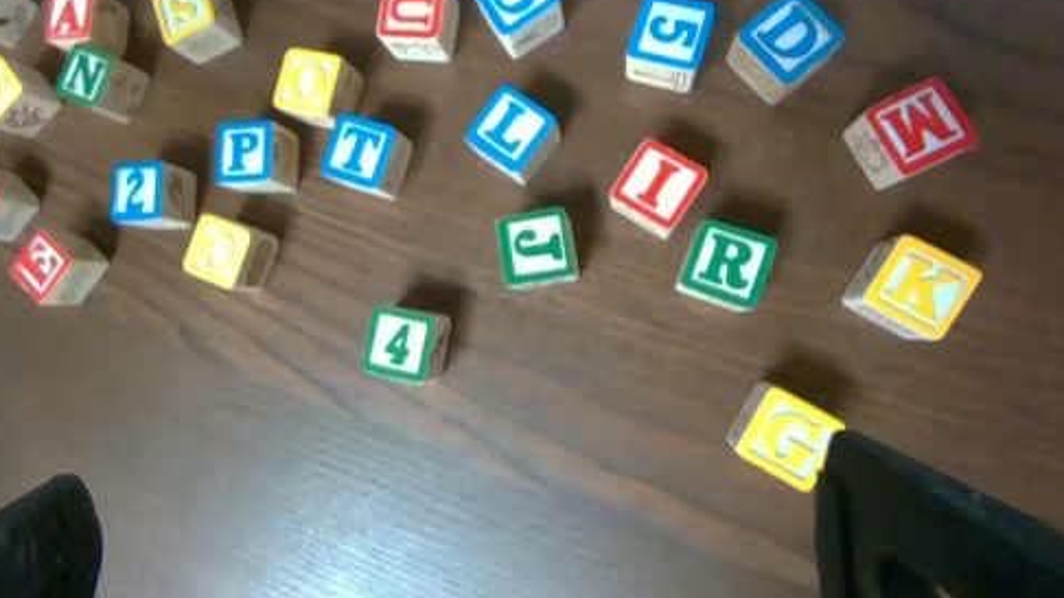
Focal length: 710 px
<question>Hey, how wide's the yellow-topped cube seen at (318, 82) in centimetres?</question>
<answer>3.9</answer>
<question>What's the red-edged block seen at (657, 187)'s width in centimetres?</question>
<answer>2.9</answer>
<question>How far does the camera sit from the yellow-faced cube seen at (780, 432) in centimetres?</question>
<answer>27.0</answer>
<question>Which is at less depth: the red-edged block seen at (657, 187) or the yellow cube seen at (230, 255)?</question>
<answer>red-edged block</answer>
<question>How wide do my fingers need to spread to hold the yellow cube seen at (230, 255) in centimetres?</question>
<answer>4.0</answer>
